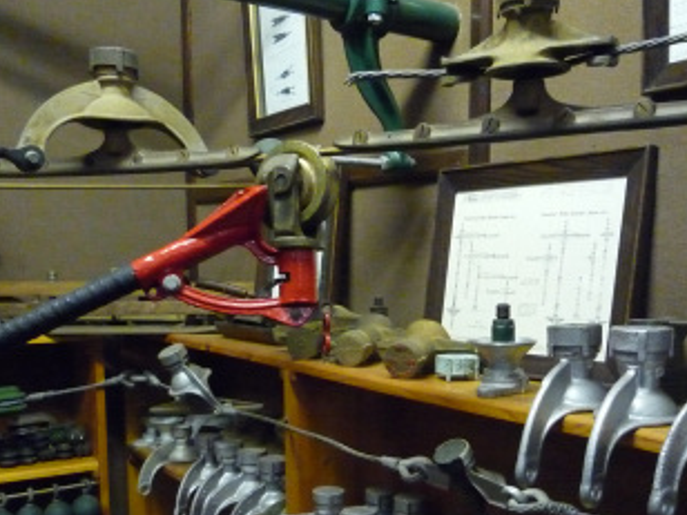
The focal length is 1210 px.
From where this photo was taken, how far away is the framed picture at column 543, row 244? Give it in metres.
1.430 metres
